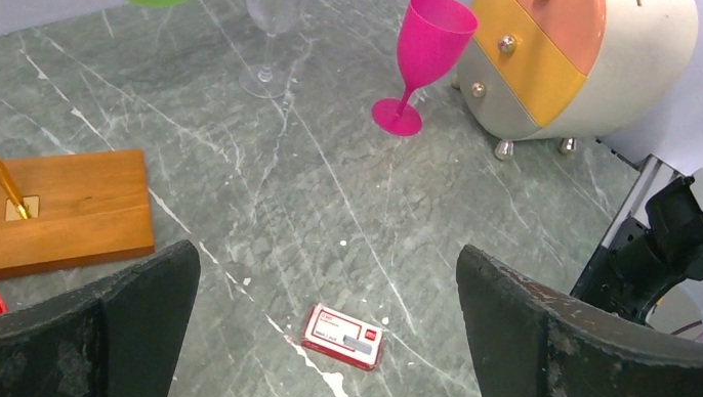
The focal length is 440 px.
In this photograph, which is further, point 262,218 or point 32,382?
point 262,218

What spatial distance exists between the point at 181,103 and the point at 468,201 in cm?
38.1

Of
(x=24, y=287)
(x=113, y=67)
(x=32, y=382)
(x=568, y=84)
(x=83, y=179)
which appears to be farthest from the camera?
(x=113, y=67)

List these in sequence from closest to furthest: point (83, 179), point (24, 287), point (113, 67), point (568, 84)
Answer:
point (24, 287) < point (83, 179) < point (568, 84) < point (113, 67)

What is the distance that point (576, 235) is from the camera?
0.583 meters

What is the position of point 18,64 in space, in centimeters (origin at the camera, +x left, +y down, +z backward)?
(39.4, -15.8, -51.1)

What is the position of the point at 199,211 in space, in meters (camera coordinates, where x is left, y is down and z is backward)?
(0.159, 0.013, -0.459)

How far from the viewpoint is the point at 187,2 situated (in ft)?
2.193

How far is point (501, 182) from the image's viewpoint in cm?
60.6

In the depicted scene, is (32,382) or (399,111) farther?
(399,111)

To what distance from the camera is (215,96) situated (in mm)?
564

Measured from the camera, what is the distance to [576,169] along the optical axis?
0.669m

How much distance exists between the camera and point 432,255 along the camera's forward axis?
50.4 cm

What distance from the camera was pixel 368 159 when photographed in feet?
1.863

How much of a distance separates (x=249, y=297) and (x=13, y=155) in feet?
0.934

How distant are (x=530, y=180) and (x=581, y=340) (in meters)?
0.595

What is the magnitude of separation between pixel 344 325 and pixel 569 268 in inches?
12.10

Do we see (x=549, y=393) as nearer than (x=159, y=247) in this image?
Yes

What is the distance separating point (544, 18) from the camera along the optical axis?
519 millimetres

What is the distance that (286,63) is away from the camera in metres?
0.641

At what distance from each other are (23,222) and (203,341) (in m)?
0.192

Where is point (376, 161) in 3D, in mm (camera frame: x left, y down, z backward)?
(-32, -48, -570)

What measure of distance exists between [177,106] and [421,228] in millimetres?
331
